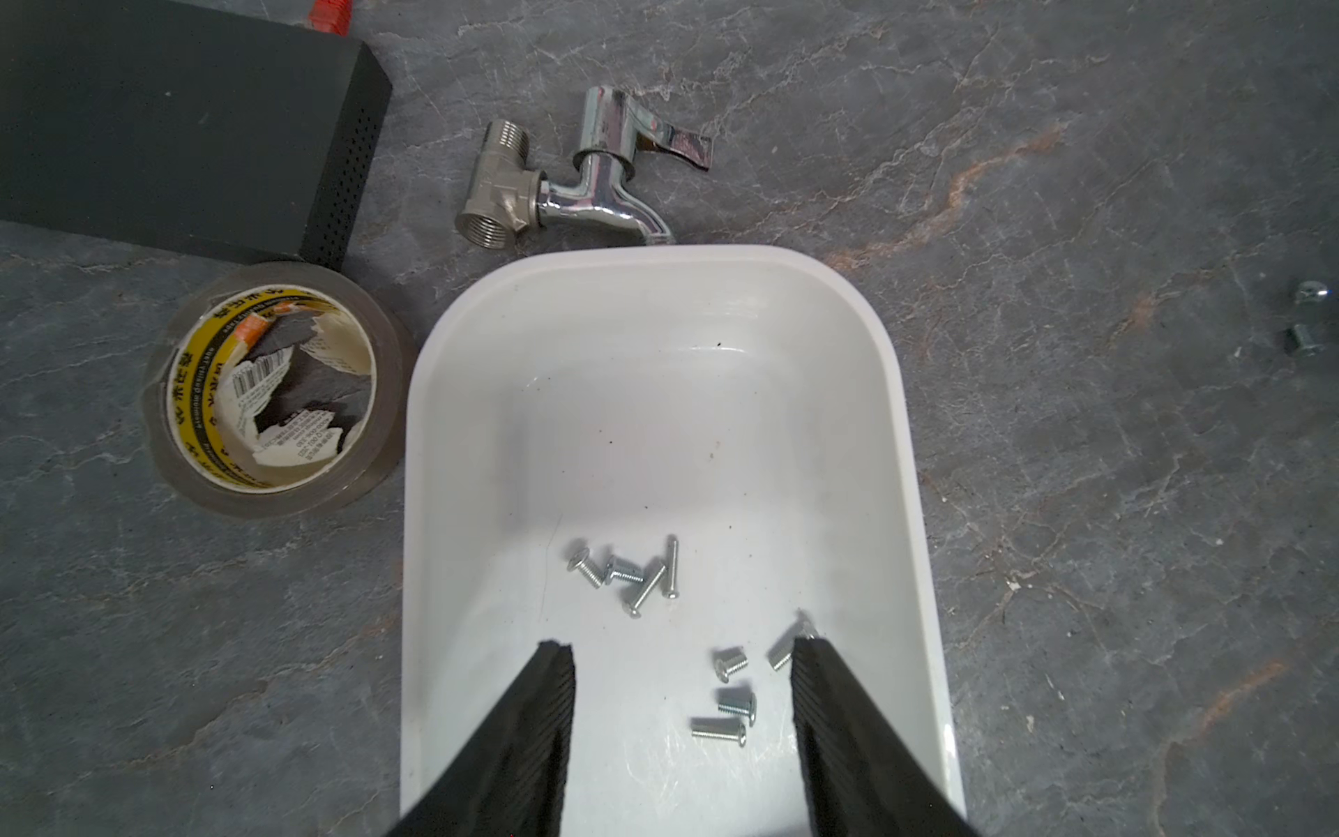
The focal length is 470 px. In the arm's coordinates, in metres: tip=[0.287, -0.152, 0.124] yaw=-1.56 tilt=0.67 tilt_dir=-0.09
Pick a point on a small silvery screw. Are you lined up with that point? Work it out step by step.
Small silvery screw: at (657, 568)
Going straight down, the gripper lands at: (655, 583)
Gap right in the picture ≈ 0.001 m
Gap up in the picture ≈ 0.006 m
Picture right, in the arm's axes = (cos(yaw), sin(yaw)) = (cos(-1.56), sin(-1.56)) = (0.011, -1.000)
Picture up, in the arm's axes = (-sin(yaw), cos(yaw)) = (1.000, 0.011)
Move = gap right * picture right + gap up * picture up = 0.001 * (0.011, -1.000) + 0.006 * (1.000, 0.011) = (0.006, -0.001) m
Goal = tip + move = (0.287, -0.152) + (0.006, -0.001) = (0.293, -0.153) m
Distance to move = sqrt(0.006^2 + (-0.001)^2) = 0.006 m
Lined up (within 0.02 m)? 0.006 < 0.02, so yes
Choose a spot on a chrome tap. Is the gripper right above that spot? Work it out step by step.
Chrome tap: at (513, 201)
Going straight down, the gripper lands at: (655, 583)
Gap right in the picture ≈ -0.064 m
Gap up in the picture ≈ 0.155 m
Picture right, in the arm's axes = (cos(yaw), sin(yaw)) = (cos(-1.56), sin(-1.56)) = (0.011, -1.000)
Picture up, in the arm's axes = (-sin(yaw), cos(yaw)) = (1.000, 0.011)
Move = gap right * picture right + gap up * picture up = -0.064 * (0.011, -1.000) + 0.155 * (1.000, 0.011) = (0.154, 0.066) m
Goal = tip + move = (0.287, -0.152) + (0.154, 0.066) = (0.441, -0.086) m
Distance to move = sqrt(0.154^2 + 0.066^2) = 0.168 m
Lined up (within 0.02 m)? 0.168 >= 0.02, so no
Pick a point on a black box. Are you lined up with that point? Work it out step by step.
Black box: at (192, 126)
Going straight down, the gripper lands at: (655, 583)
Gap right in the picture ≈ -0.198 m
Gap up in the picture ≈ 0.179 m
Picture right, in the arm's axes = (cos(yaw), sin(yaw)) = (cos(-1.56), sin(-1.56)) = (0.011, -1.000)
Picture up, in the arm's axes = (-sin(yaw), cos(yaw)) = (1.000, 0.011)
Move = gap right * picture right + gap up * picture up = -0.198 * (0.011, -1.000) + 0.179 * (1.000, 0.011) = (0.177, 0.200) m
Goal = tip + move = (0.287, -0.152) + (0.177, 0.200) = (0.464, 0.048) m
Distance to move = sqrt(0.177^2 + 0.200^2) = 0.267 m
Lined up (within 0.02 m)? 0.267 >= 0.02, so no
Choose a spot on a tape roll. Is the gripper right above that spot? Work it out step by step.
Tape roll: at (211, 333)
Going straight down, the gripper lands at: (655, 583)
Gap right in the picture ≈ -0.186 m
Gap up in the picture ≈ 0.098 m
Picture right, in the arm's axes = (cos(yaw), sin(yaw)) = (cos(-1.56), sin(-1.56)) = (0.011, -1.000)
Picture up, in the arm's axes = (-sin(yaw), cos(yaw)) = (1.000, 0.011)
Move = gap right * picture right + gap up * picture up = -0.186 * (0.011, -1.000) + 0.098 * (1.000, 0.011) = (0.096, 0.187) m
Goal = tip + move = (0.287, -0.152) + (0.096, 0.187) = (0.383, 0.035) m
Distance to move = sqrt(0.096^2 + 0.187^2) = 0.210 m
Lined up (within 0.02 m)? 0.210 >= 0.02, so no
